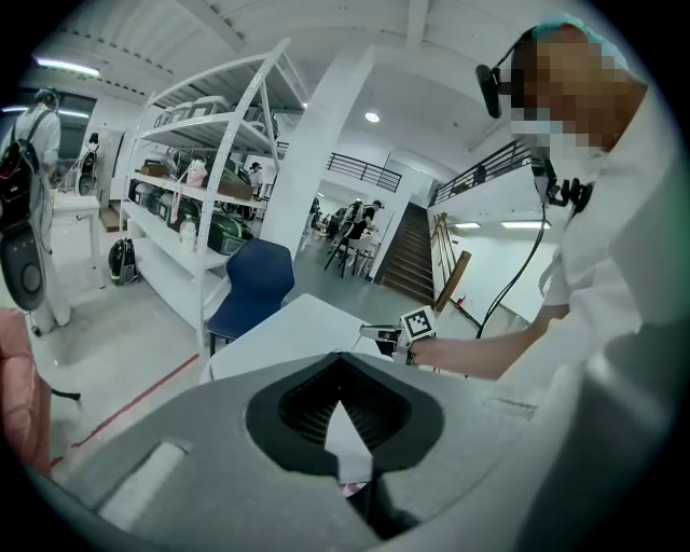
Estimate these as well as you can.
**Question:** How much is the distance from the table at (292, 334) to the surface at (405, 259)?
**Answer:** Approximately 349 centimeters.

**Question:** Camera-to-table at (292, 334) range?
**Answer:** Approximately 59 centimeters.

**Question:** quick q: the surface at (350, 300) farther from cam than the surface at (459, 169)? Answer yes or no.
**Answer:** No.

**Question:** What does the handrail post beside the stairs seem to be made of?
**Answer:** Brown wood

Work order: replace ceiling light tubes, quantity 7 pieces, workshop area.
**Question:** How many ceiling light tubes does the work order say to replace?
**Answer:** The work order says to replace 7 pieces.

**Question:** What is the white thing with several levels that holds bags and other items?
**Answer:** It is a storage shelf rack.

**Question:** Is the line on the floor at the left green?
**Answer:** No, it's red.

